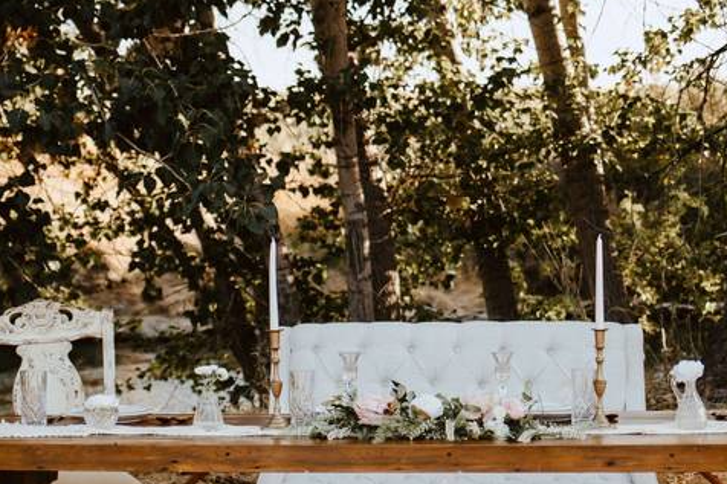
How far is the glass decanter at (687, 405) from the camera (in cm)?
267.0
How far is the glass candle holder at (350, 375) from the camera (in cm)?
265.6
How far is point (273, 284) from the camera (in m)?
2.48
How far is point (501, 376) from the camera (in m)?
2.64
